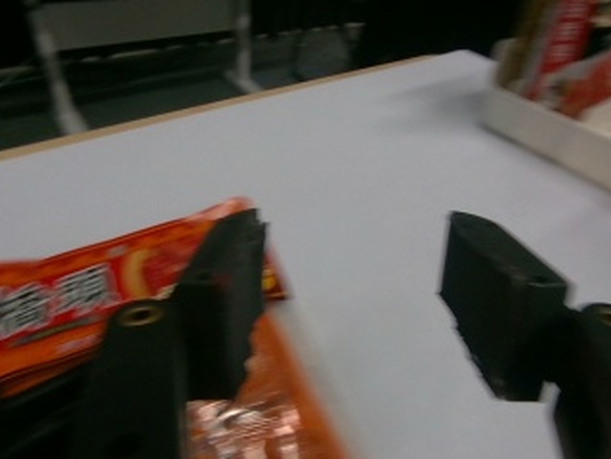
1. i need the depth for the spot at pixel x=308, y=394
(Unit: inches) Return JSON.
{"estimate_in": 8.8}
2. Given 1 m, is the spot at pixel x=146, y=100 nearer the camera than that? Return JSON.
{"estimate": false}
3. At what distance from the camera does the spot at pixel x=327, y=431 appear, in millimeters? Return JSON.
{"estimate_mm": 208}
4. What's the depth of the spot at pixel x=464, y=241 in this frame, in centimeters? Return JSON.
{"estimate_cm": 9.0}
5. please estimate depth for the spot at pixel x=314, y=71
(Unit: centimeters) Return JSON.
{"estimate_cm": 212.7}
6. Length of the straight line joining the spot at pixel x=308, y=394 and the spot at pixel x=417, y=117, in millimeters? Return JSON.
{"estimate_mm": 376}
